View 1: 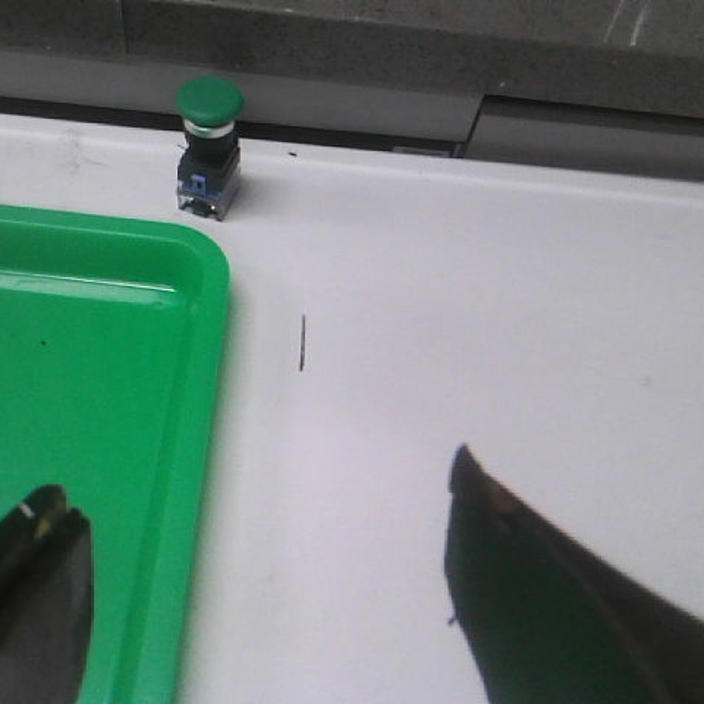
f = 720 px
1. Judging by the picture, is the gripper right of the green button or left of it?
Right
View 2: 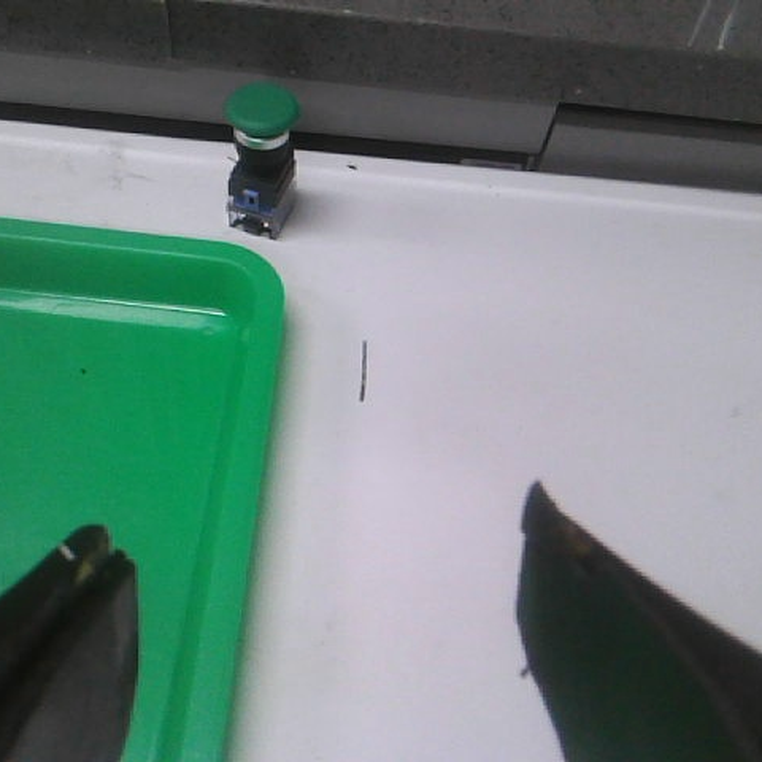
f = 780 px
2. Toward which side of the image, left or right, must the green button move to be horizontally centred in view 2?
Right
